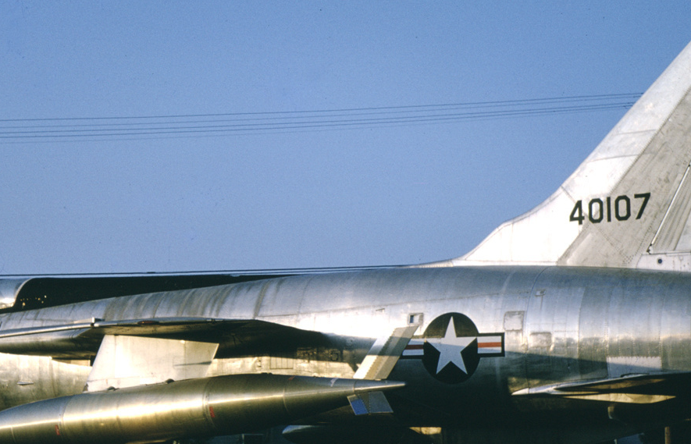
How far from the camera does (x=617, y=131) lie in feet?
47.2

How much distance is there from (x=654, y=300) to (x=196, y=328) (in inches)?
246

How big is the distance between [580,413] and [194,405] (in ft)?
17.1

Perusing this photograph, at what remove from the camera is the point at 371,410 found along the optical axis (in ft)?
40.0

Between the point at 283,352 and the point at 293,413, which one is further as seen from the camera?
the point at 283,352

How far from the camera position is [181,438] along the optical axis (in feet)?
44.3

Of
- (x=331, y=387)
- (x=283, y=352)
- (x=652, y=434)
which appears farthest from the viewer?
(x=652, y=434)

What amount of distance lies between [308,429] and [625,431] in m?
6.13

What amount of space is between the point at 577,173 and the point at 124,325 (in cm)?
692

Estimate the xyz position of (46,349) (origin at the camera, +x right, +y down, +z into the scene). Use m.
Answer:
(-4.70, 2.00, 15.48)

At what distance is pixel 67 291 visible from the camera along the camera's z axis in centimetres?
1834

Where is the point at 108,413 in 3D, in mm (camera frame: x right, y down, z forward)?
(-3309, 2689, 13769)

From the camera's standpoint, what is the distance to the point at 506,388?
530 inches

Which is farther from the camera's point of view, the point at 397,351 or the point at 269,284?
the point at 269,284

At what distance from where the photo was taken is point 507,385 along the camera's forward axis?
1343 centimetres

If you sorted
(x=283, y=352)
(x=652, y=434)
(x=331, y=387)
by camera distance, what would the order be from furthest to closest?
(x=652, y=434)
(x=283, y=352)
(x=331, y=387)

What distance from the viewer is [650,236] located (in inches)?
539

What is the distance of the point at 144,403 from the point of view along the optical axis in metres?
13.6

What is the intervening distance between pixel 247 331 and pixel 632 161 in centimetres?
597

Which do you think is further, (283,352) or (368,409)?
(283,352)

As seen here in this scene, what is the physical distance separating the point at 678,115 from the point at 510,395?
178 inches

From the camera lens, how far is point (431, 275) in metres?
14.7

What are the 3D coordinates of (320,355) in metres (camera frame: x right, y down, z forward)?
(-0.37, 1.97, 14.54)
